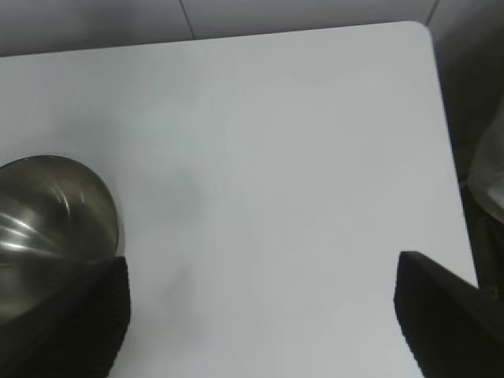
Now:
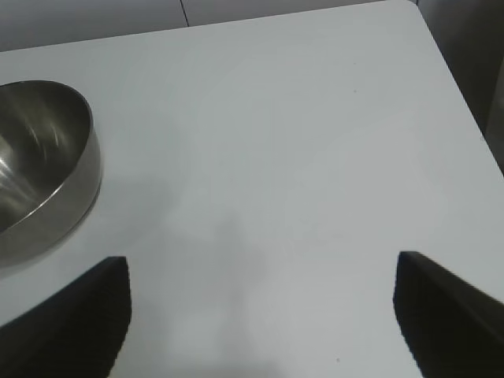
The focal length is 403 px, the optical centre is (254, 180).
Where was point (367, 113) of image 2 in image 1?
[366, 182]
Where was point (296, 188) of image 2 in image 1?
[298, 263]
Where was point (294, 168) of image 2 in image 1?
[297, 241]
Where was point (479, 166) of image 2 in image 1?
[456, 254]
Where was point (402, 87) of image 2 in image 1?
[402, 152]
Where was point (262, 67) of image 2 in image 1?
[269, 110]
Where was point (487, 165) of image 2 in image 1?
[463, 254]
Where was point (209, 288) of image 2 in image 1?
[226, 359]
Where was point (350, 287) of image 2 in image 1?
[338, 366]
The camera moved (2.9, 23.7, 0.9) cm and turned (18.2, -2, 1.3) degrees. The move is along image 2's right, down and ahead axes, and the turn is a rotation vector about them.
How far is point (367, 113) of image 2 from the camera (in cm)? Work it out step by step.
Match in image 1: (366, 182)
Lens distortion: small
With the camera's turn undone = (366, 182) rotated by (-18.2, 2, -1.3) degrees = (389, 313)
Disparity in y = 313 - 113 = 200 px
Pixels from centre = 313 - 180 = 133 px
Depth = (focal length * move down - pixels from centre * move ahead) / disparity = (403 * 23.7 - 133 * 0.9) / 200 = (9551.1 - 119.7) / 200 = 9431.4 / 200 = 47.2 cm
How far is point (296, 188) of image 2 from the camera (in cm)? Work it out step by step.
Match in image 1: (298, 263)
Lens distortion: small
With the camera's turn undone = (298, 263) rotated by (-18.2, 2, -1.3) degrees = (323, 411)
Disparity in y = 411 - 188 = 223 px
Pixels from centre = 411 - 180 = 231 px
Depth = (focal length * move down - pixels from centre * move ahead) / disparity = (403 * 23.7 - 231 * 0.9) / 223 = (9551.1 - 207.9) / 223 = 9343.2 / 223 = 41.9 cm
